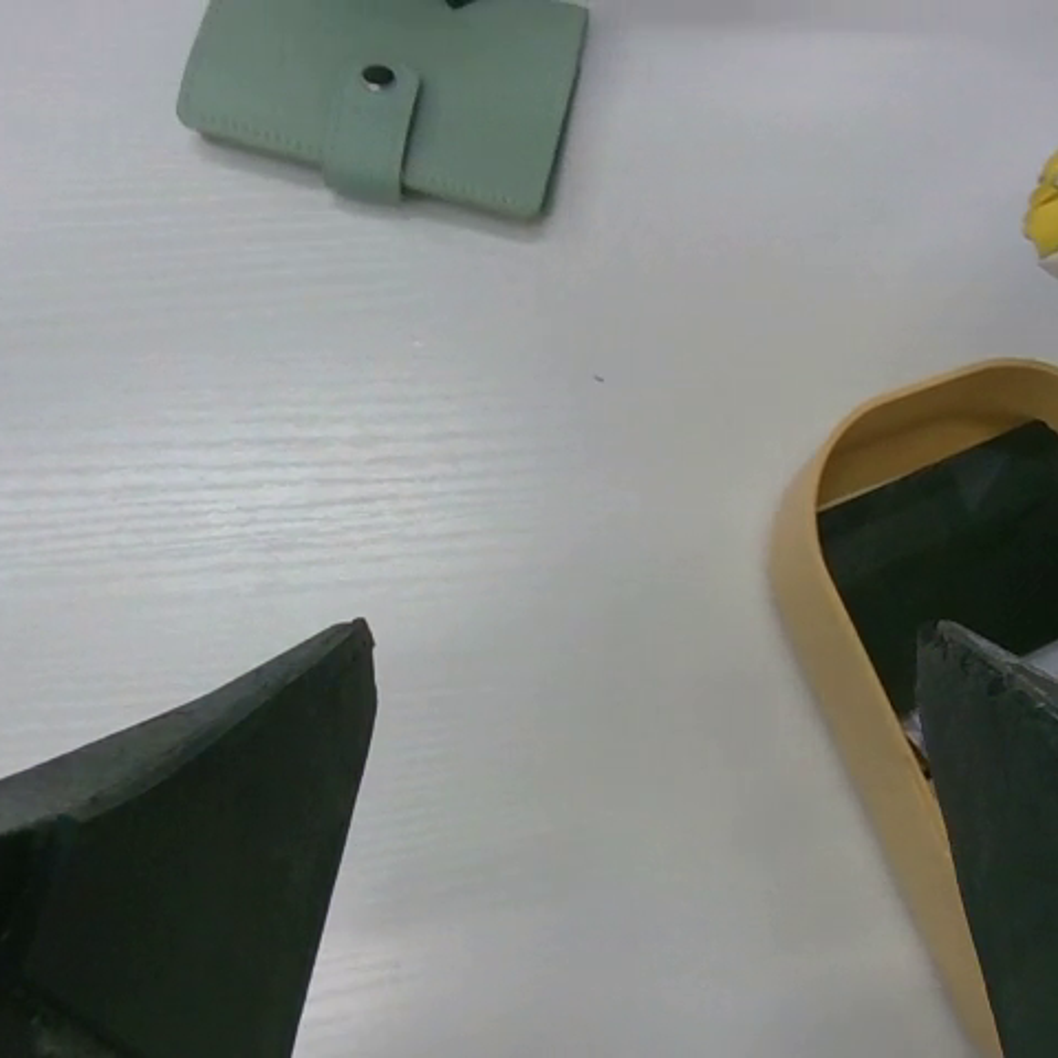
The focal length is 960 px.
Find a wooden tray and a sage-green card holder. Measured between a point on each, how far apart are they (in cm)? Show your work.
Wooden tray: pixel (940, 417), depth ~ 26.2 cm
Sage-green card holder: pixel (406, 93), depth ~ 28.3 cm
Difference across the image ~ 18.2 cm
Depth difference = 28.3 - 26.2 = 2.1 cm
Distance = sqrt(difference across the image**2 + depth difference**2) = sqrt(18.2**2 + 2.1**2) = 18.3 cm
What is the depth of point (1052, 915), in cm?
9.9
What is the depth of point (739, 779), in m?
0.251
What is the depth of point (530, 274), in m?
0.281
